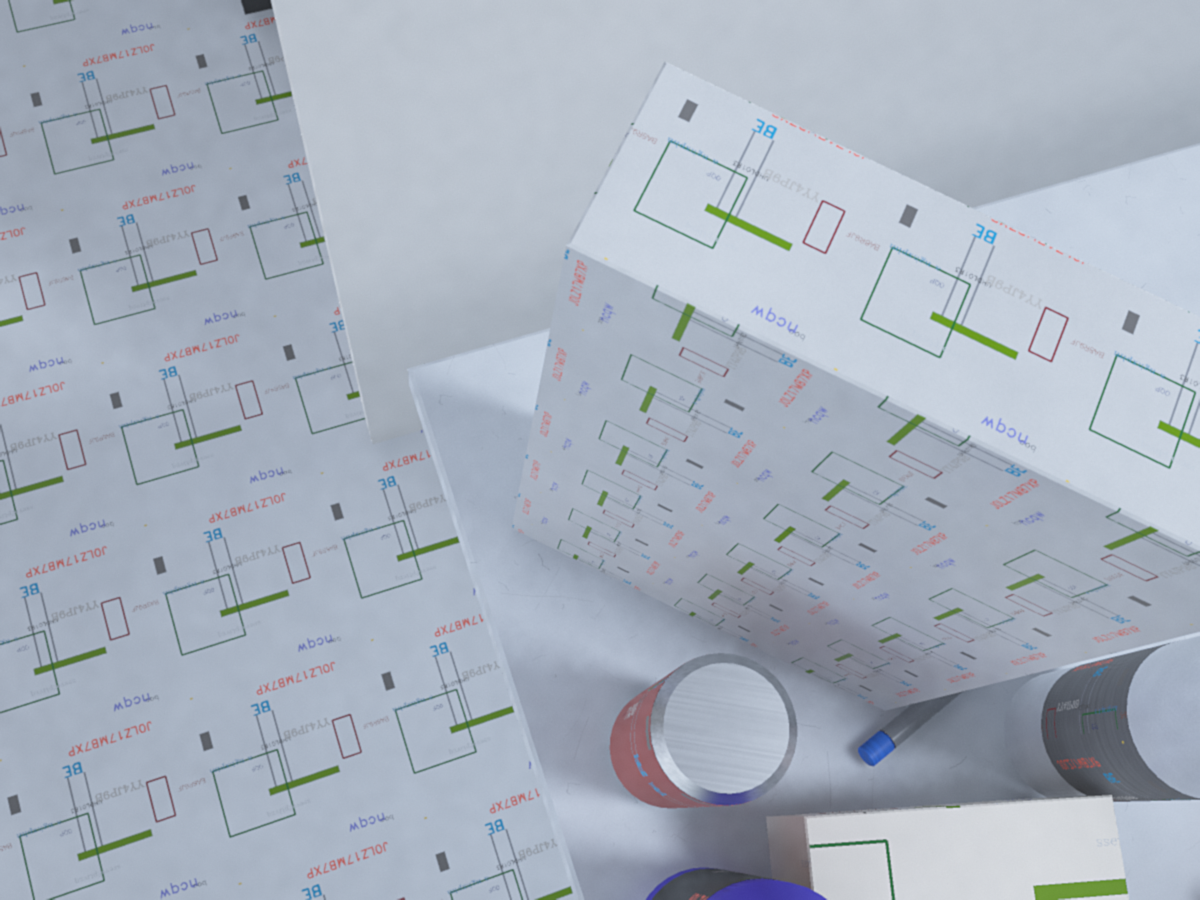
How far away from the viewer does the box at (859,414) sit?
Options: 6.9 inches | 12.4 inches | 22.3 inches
12.4 inches
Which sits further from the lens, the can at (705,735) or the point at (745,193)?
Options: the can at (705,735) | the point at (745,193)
the can at (705,735)
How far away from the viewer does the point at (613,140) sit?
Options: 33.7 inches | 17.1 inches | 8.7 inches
33.7 inches
